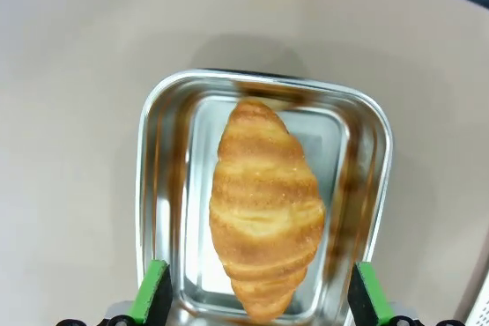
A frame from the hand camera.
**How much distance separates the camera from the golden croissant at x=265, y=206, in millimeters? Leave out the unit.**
167

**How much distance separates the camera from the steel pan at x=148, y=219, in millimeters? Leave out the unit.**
173

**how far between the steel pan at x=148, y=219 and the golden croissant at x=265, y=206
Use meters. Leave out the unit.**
0.068

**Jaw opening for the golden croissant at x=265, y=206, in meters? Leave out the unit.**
0.068

